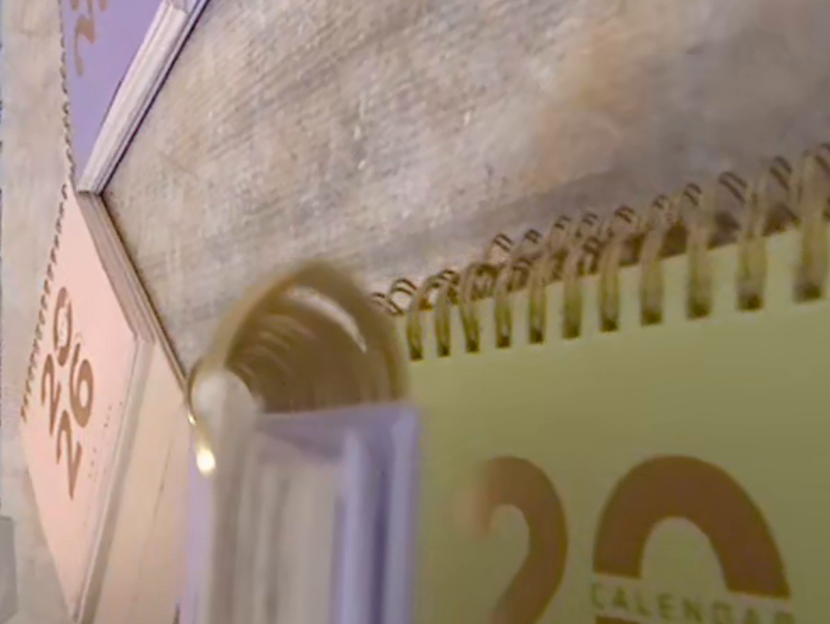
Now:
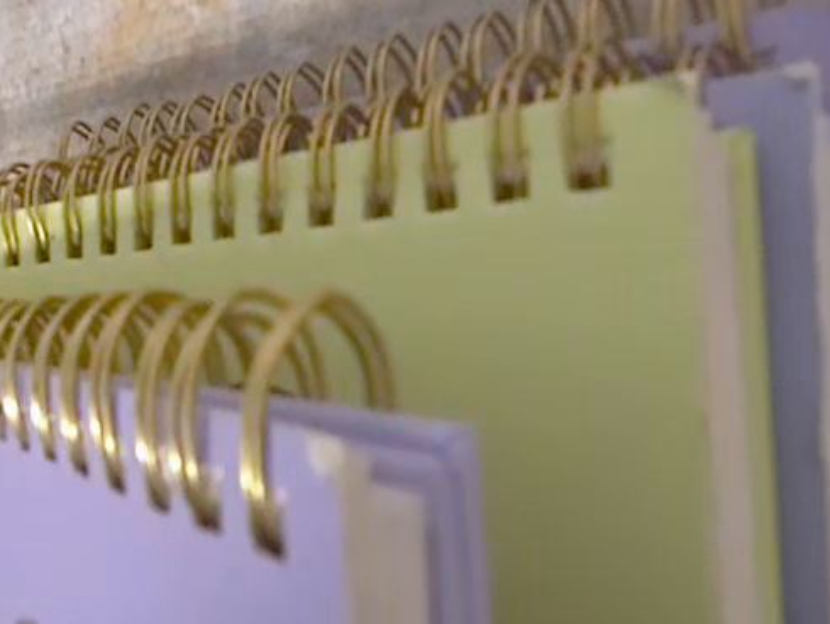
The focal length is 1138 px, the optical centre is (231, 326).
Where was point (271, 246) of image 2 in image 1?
[697, 330]
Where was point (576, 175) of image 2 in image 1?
out of view
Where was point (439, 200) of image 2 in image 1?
out of view
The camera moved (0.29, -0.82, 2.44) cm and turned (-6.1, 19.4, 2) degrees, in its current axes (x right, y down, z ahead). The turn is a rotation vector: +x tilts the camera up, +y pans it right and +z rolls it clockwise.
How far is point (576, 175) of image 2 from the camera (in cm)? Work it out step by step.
In image 1: out of view, so can't triangulate
Estimated depth: about 10.3 cm
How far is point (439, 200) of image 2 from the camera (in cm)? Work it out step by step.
In image 1: out of view, so can't triangulate
Estimated depth: about 11.6 cm
